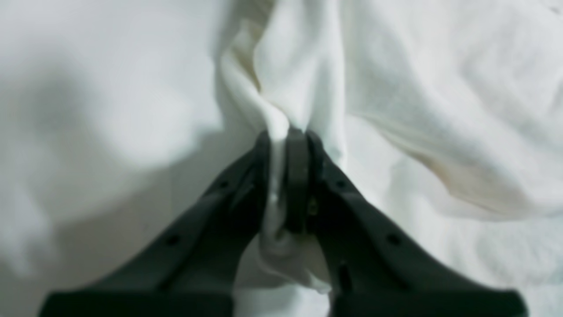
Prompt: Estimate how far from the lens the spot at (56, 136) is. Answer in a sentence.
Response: The camera is separated from the spot at (56, 136) by 9.7 centimeters.

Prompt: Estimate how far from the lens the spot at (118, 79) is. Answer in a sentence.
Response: The camera is separated from the spot at (118, 79) by 10.5 centimeters.

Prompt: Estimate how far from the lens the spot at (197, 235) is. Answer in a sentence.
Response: The camera is separated from the spot at (197, 235) by 6.2 centimeters.

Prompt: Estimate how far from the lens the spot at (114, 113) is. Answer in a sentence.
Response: The camera is separated from the spot at (114, 113) by 10.3 centimeters.

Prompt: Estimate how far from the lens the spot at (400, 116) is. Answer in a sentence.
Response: The camera is separated from the spot at (400, 116) by 13.1 centimeters.

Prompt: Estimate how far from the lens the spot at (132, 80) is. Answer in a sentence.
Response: The camera is separated from the spot at (132, 80) by 10.7 centimeters.

